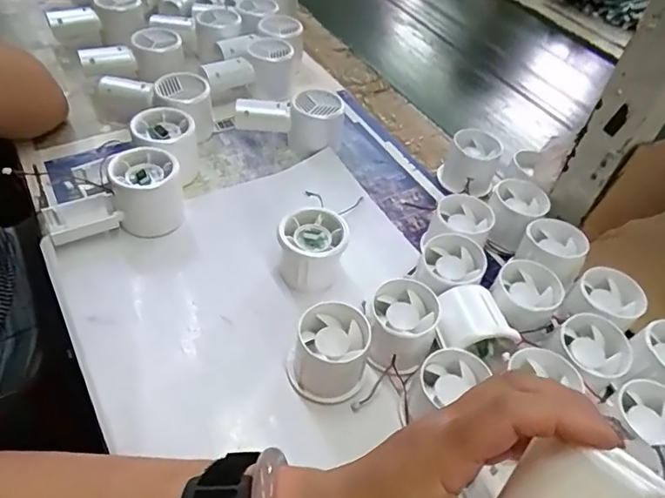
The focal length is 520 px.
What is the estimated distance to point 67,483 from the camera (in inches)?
10.81

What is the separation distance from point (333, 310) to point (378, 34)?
1.78 meters

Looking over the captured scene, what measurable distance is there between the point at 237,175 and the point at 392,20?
154.8 cm

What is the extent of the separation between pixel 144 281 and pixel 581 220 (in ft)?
1.24

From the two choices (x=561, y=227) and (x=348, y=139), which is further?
(x=348, y=139)

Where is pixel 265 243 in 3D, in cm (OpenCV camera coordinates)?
(-6.1, -0.5, 47.2)

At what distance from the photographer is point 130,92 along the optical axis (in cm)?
54.2

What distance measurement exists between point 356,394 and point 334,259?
125 millimetres

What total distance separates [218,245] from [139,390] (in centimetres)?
14.3

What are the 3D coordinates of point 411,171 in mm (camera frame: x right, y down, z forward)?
(86, -84, 568)

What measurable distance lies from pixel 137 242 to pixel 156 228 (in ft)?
0.07

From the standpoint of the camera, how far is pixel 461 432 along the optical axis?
0.22 metres

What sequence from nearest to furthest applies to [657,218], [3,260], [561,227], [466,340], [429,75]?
[466,340]
[561,227]
[657,218]
[3,260]
[429,75]

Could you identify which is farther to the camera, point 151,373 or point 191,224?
point 191,224

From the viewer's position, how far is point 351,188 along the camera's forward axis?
52.2 centimetres

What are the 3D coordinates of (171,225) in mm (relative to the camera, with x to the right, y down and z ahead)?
(-144, -22, 471)

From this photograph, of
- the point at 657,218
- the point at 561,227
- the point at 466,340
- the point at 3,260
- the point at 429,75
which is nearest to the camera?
the point at 466,340

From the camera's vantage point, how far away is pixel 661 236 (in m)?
0.54

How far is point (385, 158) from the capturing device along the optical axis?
0.58m

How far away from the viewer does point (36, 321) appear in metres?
0.65

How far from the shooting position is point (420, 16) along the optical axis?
5.946ft

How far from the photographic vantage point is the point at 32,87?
1.680 feet

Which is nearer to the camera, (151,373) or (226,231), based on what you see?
(151,373)
